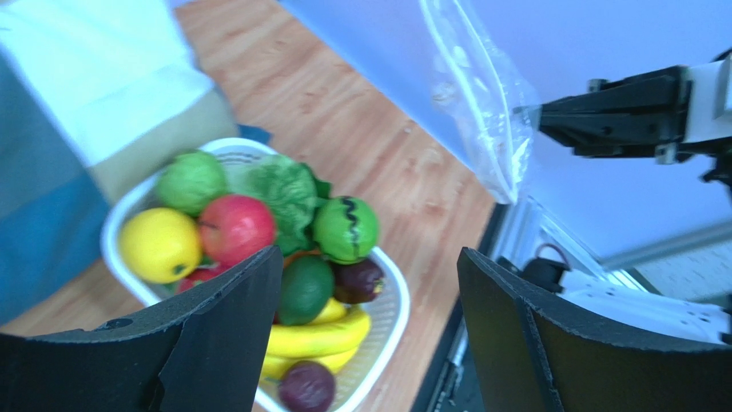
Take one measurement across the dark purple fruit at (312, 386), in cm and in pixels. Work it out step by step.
Actual size ≈ 6.0 cm
Edges: (278, 386), (335, 386)
Apparent size = 335 - 278 = 57 px
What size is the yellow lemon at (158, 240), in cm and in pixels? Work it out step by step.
Actual size ≈ 7.9 cm
Edges: (152, 209), (168, 283)
Apparent size = √((168 - 152)² + (283 - 209)²) = 76 px
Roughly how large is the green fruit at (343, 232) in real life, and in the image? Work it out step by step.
Actual size ≈ 7.8 cm
Edges: (324, 254), (368, 206)
Apparent size = √((368 - 324)² + (254 - 206)²) = 65 px
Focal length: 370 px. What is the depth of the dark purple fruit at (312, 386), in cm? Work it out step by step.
Depth = focal length × actual size / apparent size = 370 × 6.0 / 57 = 38.9 cm
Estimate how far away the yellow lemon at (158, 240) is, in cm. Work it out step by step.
Depth = focal length × actual size / apparent size = 370 × 7.9 / 76 = 38.5 cm
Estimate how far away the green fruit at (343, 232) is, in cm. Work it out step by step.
Depth = focal length × actual size / apparent size = 370 × 7.8 / 65 = 44.4 cm
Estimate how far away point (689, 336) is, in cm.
45.2
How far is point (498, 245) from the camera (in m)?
0.763
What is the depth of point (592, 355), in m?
0.060
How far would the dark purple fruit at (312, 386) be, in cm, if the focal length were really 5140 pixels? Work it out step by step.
Depth = focal length × actual size / apparent size = 5140 × 6.0 / 57 = 541.1 cm
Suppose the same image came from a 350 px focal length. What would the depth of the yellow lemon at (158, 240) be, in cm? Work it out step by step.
Depth = focal length × actual size / apparent size = 350 × 7.9 / 76 = 36.4 cm
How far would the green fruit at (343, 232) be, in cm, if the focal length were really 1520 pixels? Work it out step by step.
Depth = focal length × actual size / apparent size = 1520 × 7.8 / 65 = 182.4 cm
